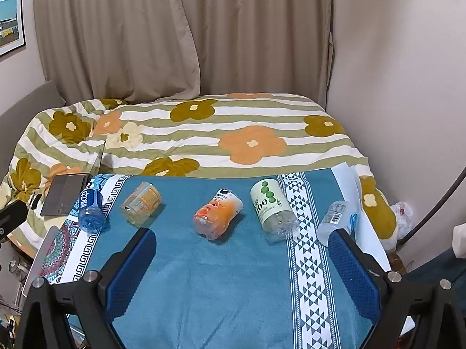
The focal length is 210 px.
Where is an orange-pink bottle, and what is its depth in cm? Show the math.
Location: (217, 214)
Edge pixels: (198, 234), (236, 196)
Size in pixels = √((236 - 198)² + (234 - 196)²) = 54 px
Actual size ≈ 9.7 cm
Depth = focal length × actual size / size in pixels = 210 × 9.7 / 54 = 37.7 cm
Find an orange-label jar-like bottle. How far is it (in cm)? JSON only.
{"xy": [141, 203], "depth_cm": 38.1}
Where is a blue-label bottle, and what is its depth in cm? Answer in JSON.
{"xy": [91, 208], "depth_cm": 35.8}
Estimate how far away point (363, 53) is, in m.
0.861
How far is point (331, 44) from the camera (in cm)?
111.8
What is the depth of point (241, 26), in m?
1.164
